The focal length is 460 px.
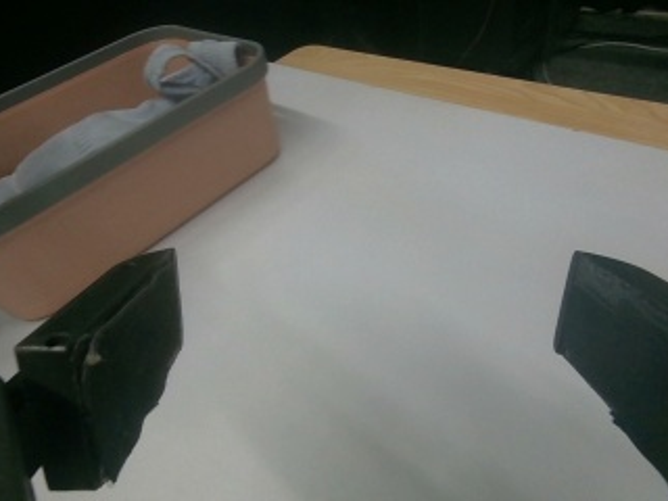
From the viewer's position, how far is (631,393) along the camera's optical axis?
74 millimetres

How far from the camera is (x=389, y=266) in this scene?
287 mm

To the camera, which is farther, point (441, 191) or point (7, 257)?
point (441, 191)

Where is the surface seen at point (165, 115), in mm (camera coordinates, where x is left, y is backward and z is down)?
(110, -294, -88)

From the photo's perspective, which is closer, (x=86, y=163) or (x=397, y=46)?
(x=86, y=163)

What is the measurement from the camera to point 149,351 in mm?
77

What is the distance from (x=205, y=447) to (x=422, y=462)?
0.106m

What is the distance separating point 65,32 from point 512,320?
2.128 feet

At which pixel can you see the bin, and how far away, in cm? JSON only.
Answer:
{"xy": [140, 199], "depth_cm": 31.2}

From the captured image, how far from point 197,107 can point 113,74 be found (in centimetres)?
18.9

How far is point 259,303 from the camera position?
0.284 metres

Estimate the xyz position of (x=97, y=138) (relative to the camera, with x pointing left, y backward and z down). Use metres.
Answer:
(0.188, -0.353, -0.088)

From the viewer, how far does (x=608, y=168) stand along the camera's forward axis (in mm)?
315

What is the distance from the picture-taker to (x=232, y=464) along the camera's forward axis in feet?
0.710

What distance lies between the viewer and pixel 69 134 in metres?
0.358

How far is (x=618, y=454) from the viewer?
19.1cm

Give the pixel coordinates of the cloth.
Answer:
(92, 136)

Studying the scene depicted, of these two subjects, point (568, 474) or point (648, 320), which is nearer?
point (648, 320)

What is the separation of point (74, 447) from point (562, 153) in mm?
354
